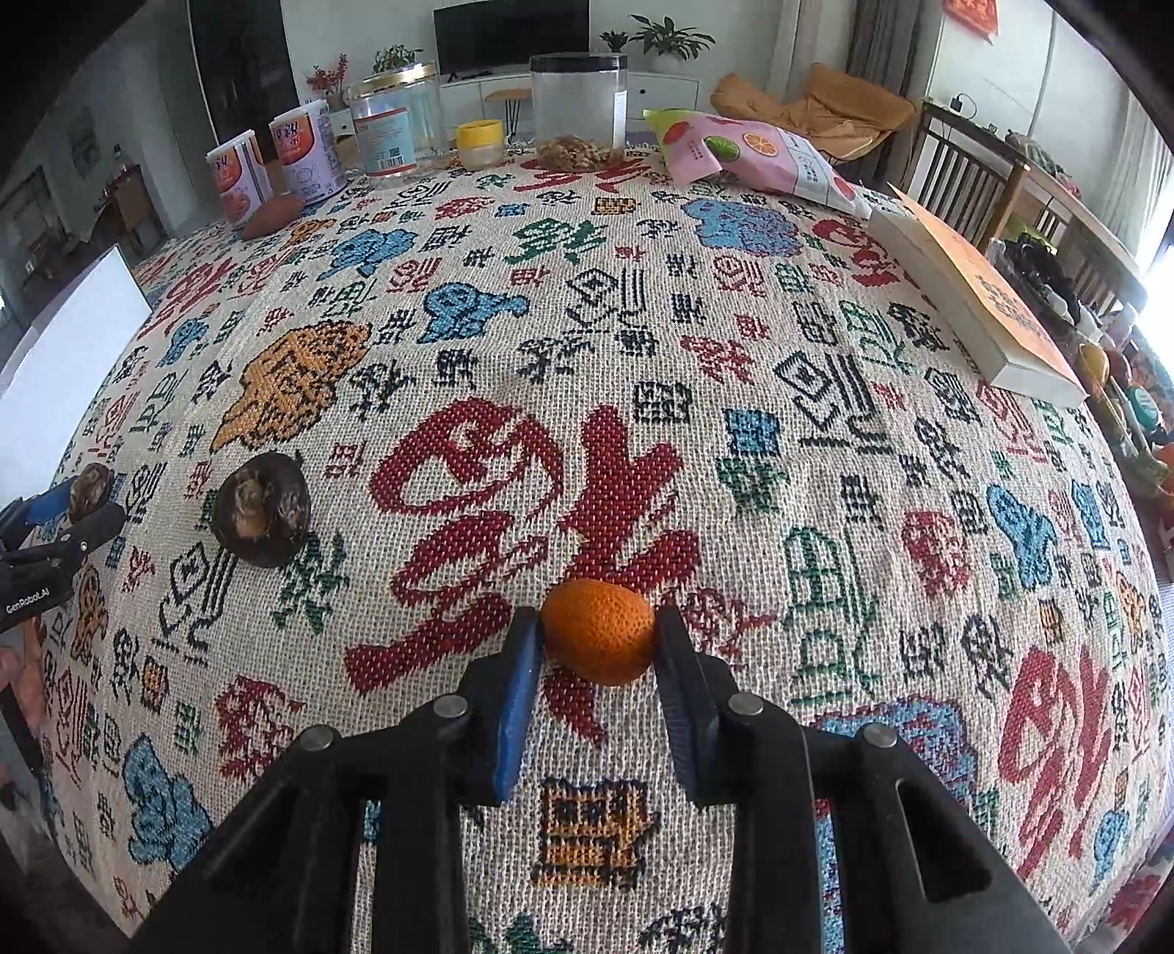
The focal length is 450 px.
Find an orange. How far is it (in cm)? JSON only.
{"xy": [600, 632], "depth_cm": 10.6}
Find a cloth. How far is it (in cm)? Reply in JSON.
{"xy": [734, 381], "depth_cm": 18.0}
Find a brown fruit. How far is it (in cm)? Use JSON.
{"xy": [261, 508], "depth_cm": 12.8}
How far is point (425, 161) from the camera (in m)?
0.319
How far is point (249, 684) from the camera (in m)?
0.118
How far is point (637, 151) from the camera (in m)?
0.358
